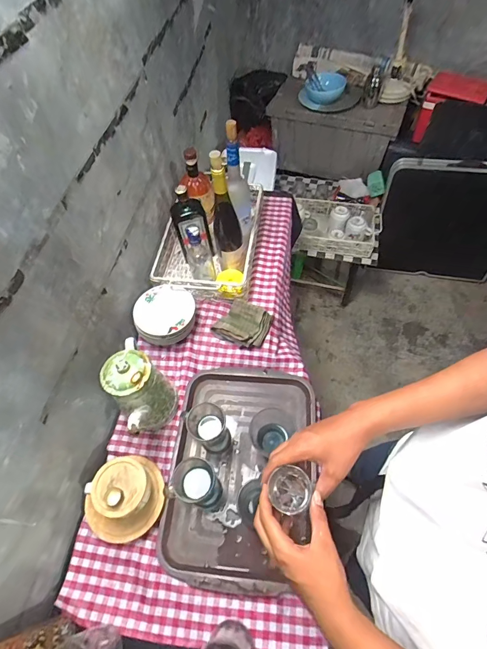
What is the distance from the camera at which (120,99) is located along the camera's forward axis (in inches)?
29.27

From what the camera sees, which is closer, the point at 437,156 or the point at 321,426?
the point at 321,426

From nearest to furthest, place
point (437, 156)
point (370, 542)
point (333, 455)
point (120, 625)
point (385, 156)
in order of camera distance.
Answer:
point (333, 455)
point (370, 542)
point (120, 625)
point (437, 156)
point (385, 156)

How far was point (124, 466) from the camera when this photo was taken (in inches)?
26.14

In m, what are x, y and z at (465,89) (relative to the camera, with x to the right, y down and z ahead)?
(0.960, -1.016, 1.497)

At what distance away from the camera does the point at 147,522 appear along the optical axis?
678 millimetres

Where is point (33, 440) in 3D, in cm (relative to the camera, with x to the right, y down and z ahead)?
(-34.8, 19.2, 57.4)

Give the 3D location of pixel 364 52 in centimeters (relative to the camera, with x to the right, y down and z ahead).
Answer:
(58.4, -131.5, 167.7)

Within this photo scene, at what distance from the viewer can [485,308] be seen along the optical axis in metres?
1.829

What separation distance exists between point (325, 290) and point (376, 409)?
1.512 metres

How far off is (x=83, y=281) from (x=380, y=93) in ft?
5.290

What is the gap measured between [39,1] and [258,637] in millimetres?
1056

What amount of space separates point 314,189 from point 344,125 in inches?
11.91

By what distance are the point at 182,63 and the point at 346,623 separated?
1.385 meters

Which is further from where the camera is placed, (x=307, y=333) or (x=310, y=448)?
(x=307, y=333)

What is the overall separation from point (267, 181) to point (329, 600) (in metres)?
1.615

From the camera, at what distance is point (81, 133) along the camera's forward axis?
0.632 meters

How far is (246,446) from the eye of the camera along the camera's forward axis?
772 millimetres

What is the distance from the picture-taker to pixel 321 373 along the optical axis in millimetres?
1660

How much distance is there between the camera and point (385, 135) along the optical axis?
1.601m

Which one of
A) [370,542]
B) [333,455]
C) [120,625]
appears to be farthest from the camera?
[120,625]

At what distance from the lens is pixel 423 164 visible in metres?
1.526
